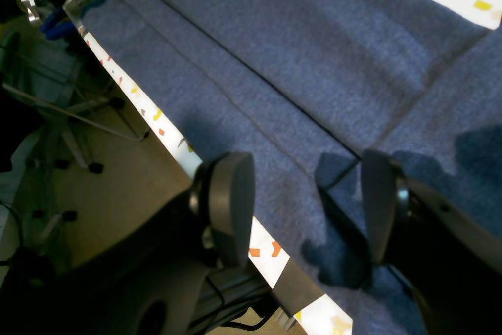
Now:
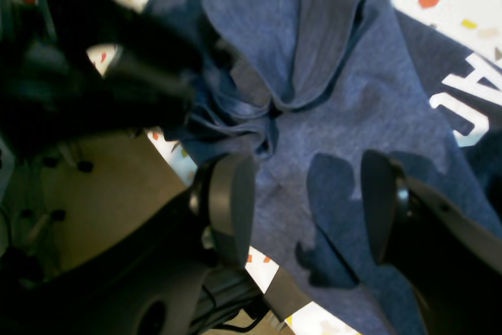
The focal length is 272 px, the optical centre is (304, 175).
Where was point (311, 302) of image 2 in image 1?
[323, 295]
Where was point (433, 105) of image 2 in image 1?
moved
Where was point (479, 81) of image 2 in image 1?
moved
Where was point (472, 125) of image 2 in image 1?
moved
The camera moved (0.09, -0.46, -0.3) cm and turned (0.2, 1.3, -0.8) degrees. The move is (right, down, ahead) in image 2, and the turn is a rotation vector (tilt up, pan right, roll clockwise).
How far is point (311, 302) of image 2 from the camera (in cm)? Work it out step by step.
In image 1: (323, 295)
Lens distortion: small
Corrected for the turn = (323, 295) rotated by (-0.2, -1.3, 0.8) degrees = (315, 296)
Disparity in y = 296 - 302 = -6 px, too small to triangulate
Depth by eye ≈ 19.4 cm
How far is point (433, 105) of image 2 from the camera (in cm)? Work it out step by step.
In image 1: it moved, so can't triangulate
Depth by eye ≈ 17.7 cm
